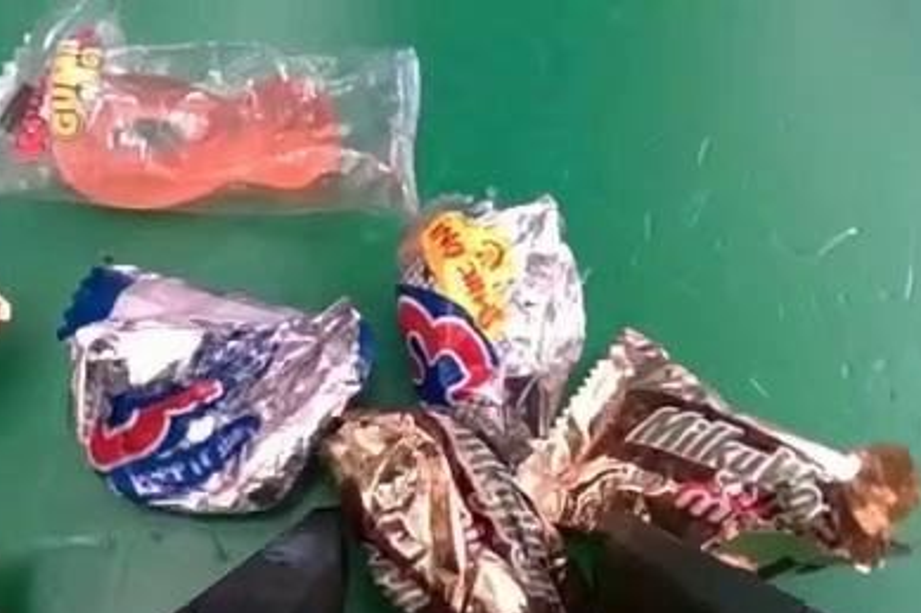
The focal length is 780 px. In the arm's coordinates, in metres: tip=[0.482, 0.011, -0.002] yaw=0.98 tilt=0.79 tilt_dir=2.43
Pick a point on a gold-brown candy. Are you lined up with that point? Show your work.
Gold-brown candy: at (460, 550)
Spot straight below the gripper: (488, 556)
Gap right in the picture ≈ -0.007 m
Gap up in the picture ≈ -0.004 m
Picture right, in the arm's axes = (cos(yaw), sin(yaw)) = (cos(0.98), sin(0.98)) = (0.557, 0.830)
Picture up, in the arm's axes = (-sin(yaw), cos(yaw)) = (-0.830, 0.557)
Move = gap right × picture right + gap up × picture up = -0.007 × (0.557, 0.830) + (-0.004) × (-0.830, 0.557) = (-0.001, -0.008) m
Goal = tip + move = (0.482, 0.011) + (-0.001, -0.008) = (0.481, 0.003) m
Distance to move = √((-0.001)² + (-0.008)²) = 0.008 m
Lined up (within 0.02 m)? 0.008 < 0.02, so yes
